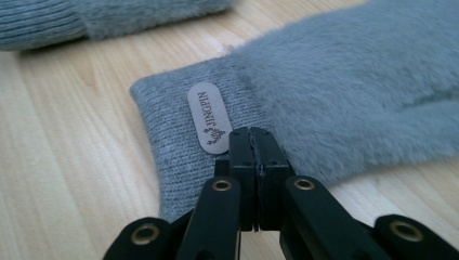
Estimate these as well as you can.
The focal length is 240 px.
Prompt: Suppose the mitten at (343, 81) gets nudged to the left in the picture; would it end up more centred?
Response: yes

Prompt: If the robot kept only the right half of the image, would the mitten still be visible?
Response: yes

